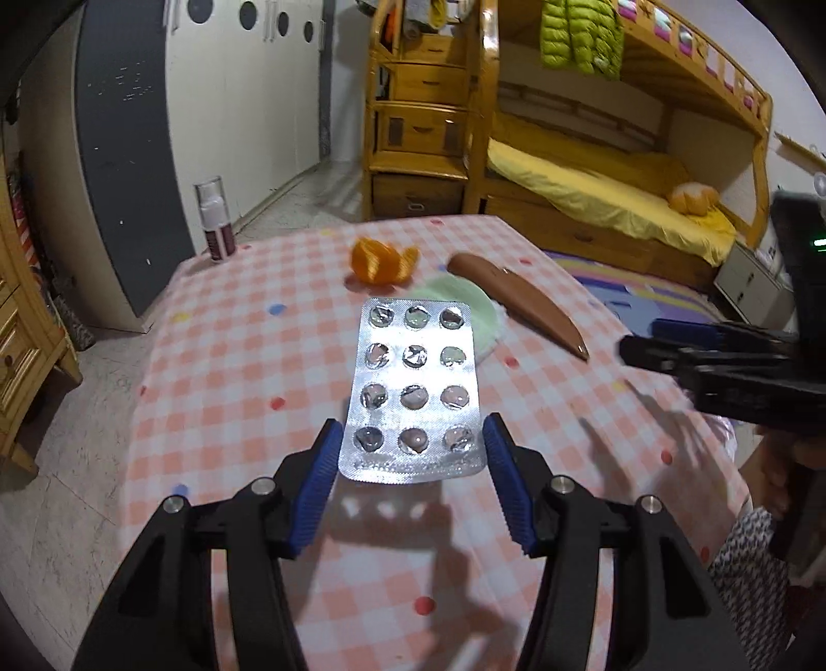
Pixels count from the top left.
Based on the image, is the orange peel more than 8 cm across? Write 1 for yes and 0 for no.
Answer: 0
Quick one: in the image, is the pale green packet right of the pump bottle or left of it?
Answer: Right
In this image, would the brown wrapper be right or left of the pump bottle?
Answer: Right
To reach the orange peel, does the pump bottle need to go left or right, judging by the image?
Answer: Right
